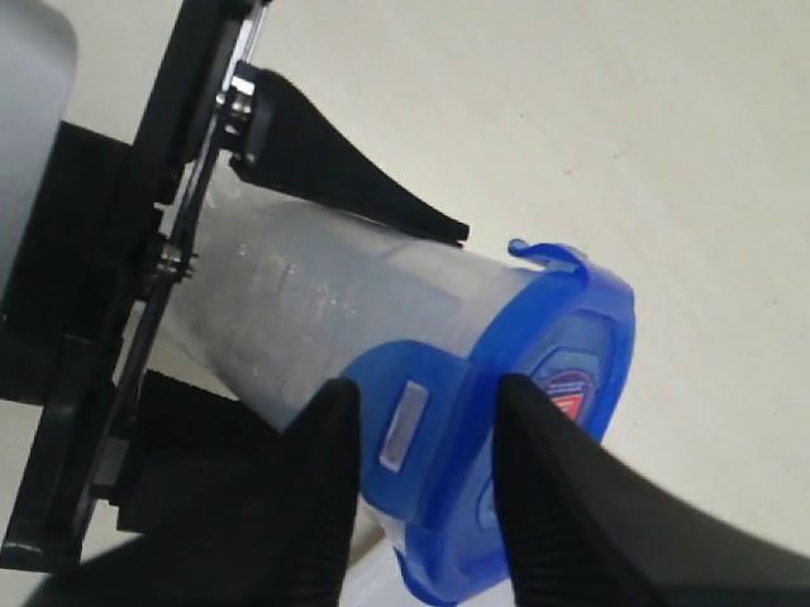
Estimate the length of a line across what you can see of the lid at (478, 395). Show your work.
Physical size ≈ 6.8 cm
Edge pixels: (387, 530), (576, 252)
Size in pixels = sqrt((576 - 387)^2 + (530 - 252)^2) = 336 px
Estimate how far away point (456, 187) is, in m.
0.274
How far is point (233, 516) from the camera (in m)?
0.069
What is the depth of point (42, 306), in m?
0.117
